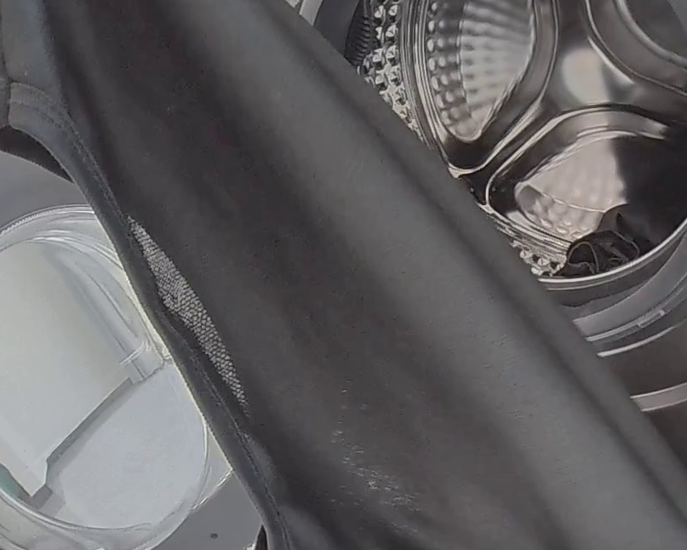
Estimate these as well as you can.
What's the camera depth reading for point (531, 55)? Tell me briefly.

That's 18.0 inches.

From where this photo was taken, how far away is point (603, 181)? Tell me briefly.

18.8 inches.

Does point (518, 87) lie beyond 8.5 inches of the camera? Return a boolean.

true

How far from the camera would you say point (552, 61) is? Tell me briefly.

Estimated at 17.2 inches.

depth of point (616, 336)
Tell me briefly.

Approximately 10.1 inches.

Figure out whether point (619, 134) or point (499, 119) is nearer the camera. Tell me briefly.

The closer one is point (619, 134).

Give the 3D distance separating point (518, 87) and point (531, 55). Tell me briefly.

I get 1.8 inches.

